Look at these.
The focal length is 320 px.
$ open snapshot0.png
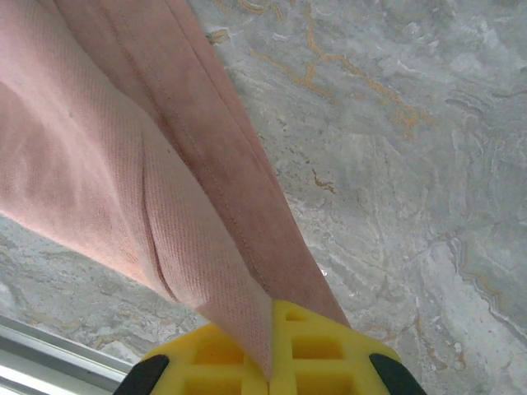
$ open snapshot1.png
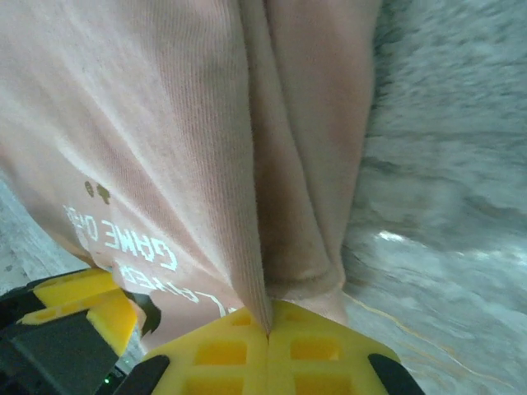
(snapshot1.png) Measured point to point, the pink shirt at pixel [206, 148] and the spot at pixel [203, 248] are 2.8 centimeters apart.
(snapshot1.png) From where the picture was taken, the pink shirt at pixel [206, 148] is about 7.2 centimeters away.
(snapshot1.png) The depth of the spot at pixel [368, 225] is 10.2 centimeters.
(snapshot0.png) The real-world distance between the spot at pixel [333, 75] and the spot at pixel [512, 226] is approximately 11.1 centimeters.
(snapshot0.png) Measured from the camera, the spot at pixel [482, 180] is 14.9 centimeters away.
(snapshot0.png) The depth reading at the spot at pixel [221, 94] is 16.0 centimeters.
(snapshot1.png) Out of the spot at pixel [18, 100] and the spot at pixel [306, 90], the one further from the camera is the spot at pixel [18, 100].
